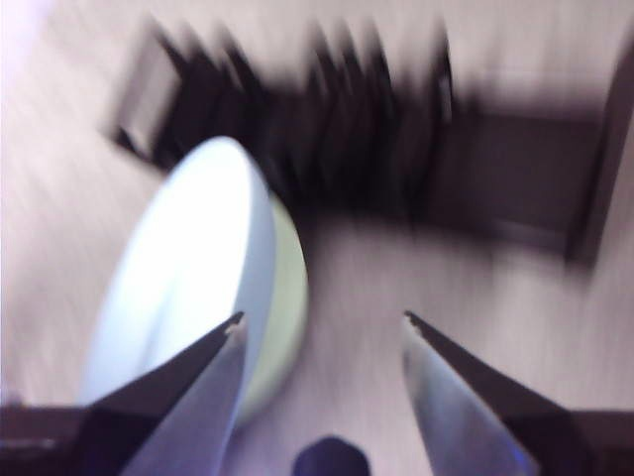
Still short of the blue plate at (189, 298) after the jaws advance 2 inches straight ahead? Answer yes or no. yes
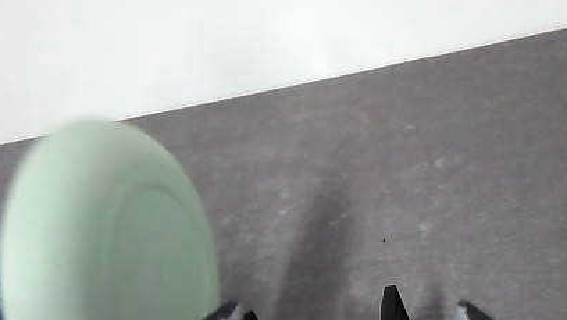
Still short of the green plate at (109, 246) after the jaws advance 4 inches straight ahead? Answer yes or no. yes
